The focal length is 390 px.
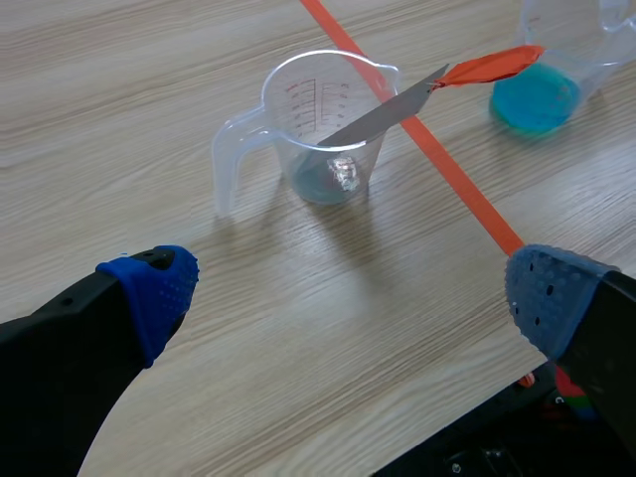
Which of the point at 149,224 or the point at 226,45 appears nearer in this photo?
the point at 149,224

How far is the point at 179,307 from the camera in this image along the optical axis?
0.10 meters

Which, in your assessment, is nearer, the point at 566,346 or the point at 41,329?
the point at 41,329

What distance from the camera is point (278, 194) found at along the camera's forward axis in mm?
328

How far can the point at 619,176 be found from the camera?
35.1cm

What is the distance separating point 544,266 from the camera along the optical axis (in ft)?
0.31

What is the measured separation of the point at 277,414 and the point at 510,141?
31.3cm

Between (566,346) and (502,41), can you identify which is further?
(502,41)

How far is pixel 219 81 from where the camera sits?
0.38 meters

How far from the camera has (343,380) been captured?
0.875 ft

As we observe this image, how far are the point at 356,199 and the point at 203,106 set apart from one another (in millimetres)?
171

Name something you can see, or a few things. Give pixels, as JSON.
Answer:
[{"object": "orange-handled blade", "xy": [393, 107]}]

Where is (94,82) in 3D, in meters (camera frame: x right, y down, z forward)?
(-0.218, -0.158, 0.373)

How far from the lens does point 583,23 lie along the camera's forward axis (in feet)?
1.11

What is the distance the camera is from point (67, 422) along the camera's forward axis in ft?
0.23

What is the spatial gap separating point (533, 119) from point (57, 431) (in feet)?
1.31

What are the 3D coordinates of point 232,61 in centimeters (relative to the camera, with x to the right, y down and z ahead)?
(-9.0, -18.8, 39.3)

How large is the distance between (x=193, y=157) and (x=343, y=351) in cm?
20.8
